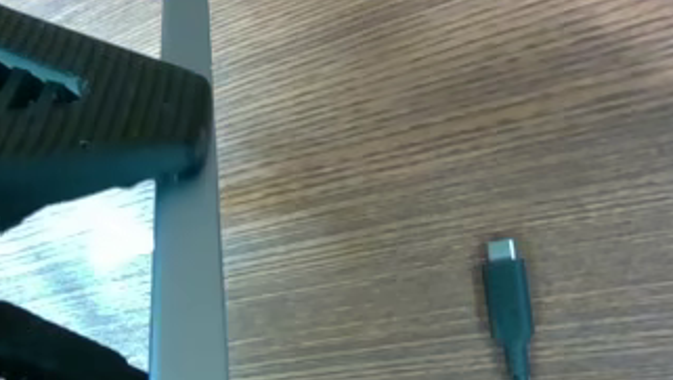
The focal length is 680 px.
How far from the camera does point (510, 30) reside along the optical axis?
0.23 metres

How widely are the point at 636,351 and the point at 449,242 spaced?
2.38 inches

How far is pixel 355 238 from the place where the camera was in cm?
23.7

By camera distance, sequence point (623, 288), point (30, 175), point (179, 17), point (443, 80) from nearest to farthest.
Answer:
point (30, 175), point (179, 17), point (623, 288), point (443, 80)

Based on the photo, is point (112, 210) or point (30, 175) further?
point (112, 210)

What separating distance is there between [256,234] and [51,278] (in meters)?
0.10

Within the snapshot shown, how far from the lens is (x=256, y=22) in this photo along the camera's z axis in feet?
0.86

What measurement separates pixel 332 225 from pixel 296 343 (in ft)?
0.14

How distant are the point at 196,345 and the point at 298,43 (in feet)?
0.68

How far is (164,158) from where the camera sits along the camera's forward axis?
0.248ft

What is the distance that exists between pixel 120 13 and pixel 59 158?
0.23 metres

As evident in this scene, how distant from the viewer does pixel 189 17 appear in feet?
0.34

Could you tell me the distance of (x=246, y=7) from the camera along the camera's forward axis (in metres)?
0.27

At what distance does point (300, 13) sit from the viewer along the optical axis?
25.7 centimetres

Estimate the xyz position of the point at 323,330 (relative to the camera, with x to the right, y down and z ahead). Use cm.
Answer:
(-0.5, 4.8, 23.4)

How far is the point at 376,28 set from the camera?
0.811 ft

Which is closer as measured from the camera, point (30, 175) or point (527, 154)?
point (30, 175)

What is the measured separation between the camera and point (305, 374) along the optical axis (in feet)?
0.77

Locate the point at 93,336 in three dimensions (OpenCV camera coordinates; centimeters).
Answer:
(-9.9, 5.9, 26.2)

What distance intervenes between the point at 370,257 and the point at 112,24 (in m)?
0.15

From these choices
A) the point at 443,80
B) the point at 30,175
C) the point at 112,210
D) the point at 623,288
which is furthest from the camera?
the point at 112,210

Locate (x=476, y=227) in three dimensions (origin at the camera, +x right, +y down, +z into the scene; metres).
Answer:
(0.043, 0.012, 0.225)
